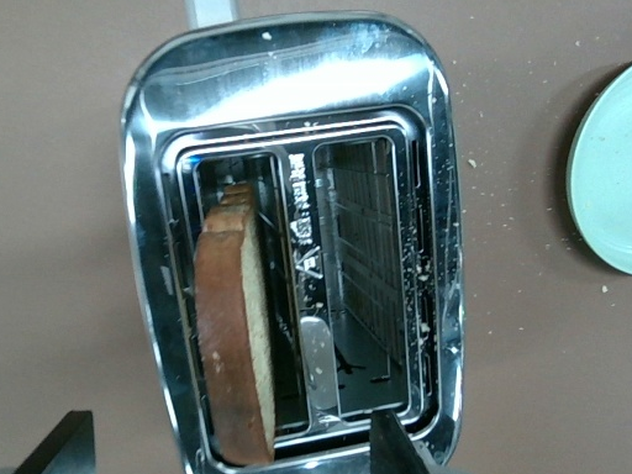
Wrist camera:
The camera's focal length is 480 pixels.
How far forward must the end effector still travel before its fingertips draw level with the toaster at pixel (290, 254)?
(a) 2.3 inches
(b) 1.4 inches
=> a
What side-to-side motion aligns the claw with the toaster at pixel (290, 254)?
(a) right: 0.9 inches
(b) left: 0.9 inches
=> a
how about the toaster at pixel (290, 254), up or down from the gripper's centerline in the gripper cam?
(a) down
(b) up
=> b
